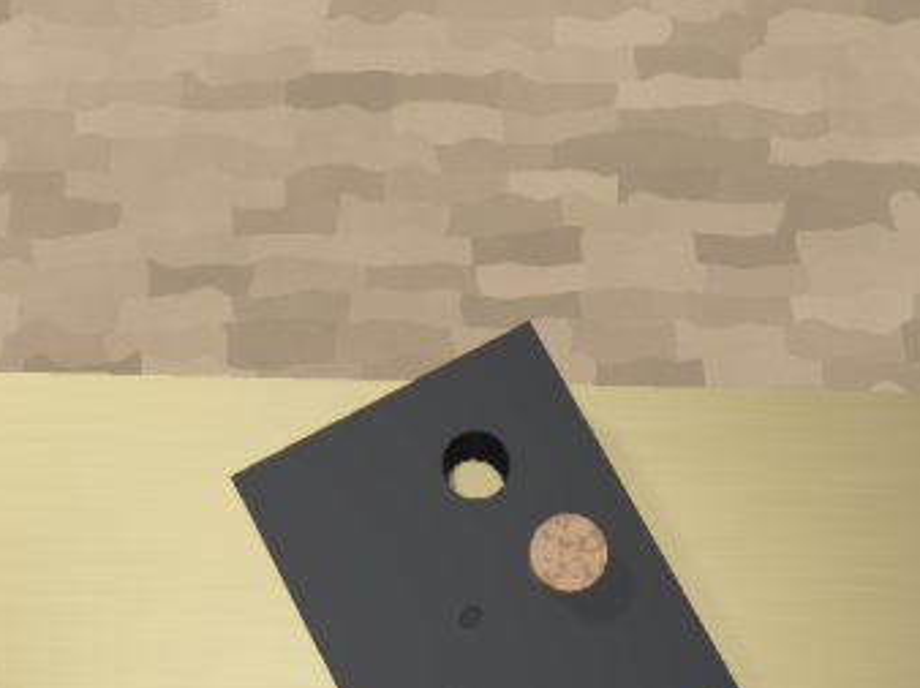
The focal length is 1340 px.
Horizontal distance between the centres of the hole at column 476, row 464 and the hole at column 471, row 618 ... 3.1 cm
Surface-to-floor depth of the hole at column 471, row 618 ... 0.4 cm
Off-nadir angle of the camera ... 15 deg
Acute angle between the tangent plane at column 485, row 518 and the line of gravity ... 90 deg
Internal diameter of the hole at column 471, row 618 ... 0.5 cm
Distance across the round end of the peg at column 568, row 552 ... 1.5 cm
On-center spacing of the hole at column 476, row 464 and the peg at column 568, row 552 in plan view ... 2.6 cm
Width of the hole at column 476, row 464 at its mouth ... 1.4 cm
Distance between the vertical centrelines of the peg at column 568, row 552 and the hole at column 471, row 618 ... 2.2 cm
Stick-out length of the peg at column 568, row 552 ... 1.0 cm
